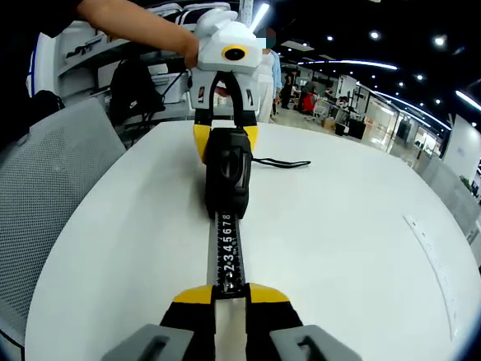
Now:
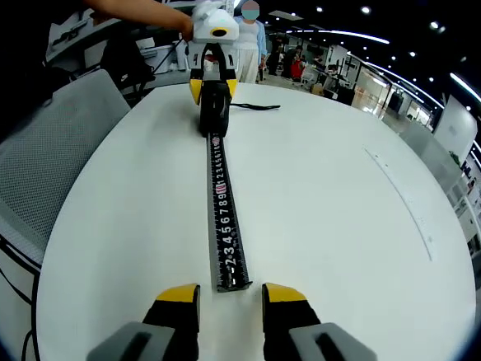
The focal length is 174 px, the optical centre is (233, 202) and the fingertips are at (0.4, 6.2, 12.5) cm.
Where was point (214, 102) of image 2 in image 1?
[228, 166]
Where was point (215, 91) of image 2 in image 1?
[228, 146]
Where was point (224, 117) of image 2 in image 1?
[242, 190]
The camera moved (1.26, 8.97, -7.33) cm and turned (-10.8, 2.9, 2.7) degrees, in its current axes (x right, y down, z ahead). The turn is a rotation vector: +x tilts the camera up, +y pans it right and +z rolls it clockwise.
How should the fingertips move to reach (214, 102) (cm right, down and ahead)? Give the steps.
In image 1: (228, 166)
Lens distortion: too large to triangulate
Depth by eye ≈ 23.2 cm
Right of the camera ≈ -2.9 cm
Down from the camera ≈ -15.2 cm
Offset = (right, down, depth) - fingertips = (-2.9, -15.2, 23.2) - (0.4, 6.2, 12.5) = (-3.3, -21.4, 10.7) cm
Between the fingers? no
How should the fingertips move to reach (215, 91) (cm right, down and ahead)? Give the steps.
In image 1: (228, 146)
Lens distortion: too large to triangulate
Depth by eye ≈ 22.6 cm
Right of the camera ≈ -2.8 cm
Down from the camera ≈ -17.0 cm
Offset = (right, down, depth) - fingertips = (-2.8, -17.0, 22.6) - (0.4, 6.2, 12.5) = (-3.2, -23.2, 10.1) cm
Between the fingers? no
